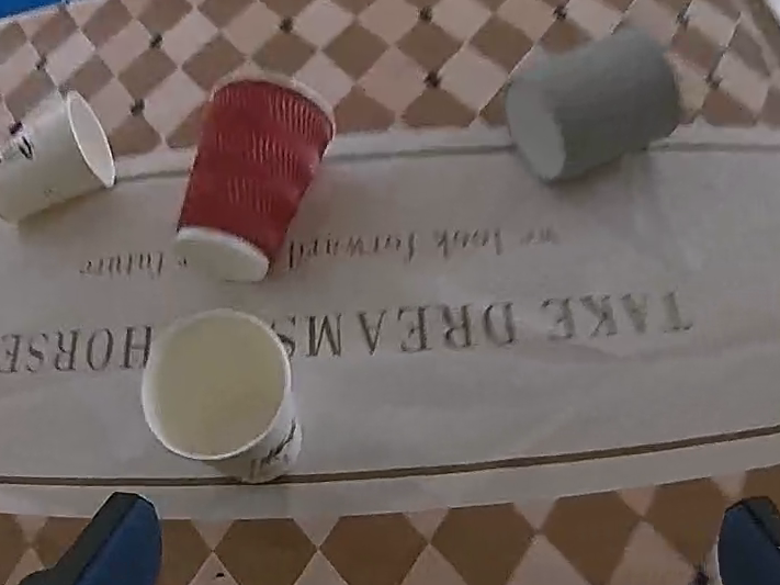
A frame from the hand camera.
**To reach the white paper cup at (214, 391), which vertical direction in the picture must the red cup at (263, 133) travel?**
Down.

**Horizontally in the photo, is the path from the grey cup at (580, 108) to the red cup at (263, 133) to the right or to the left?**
Left.

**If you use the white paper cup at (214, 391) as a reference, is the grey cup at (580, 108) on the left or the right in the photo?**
Right.

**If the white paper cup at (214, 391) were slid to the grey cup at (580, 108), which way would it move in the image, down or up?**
Up.

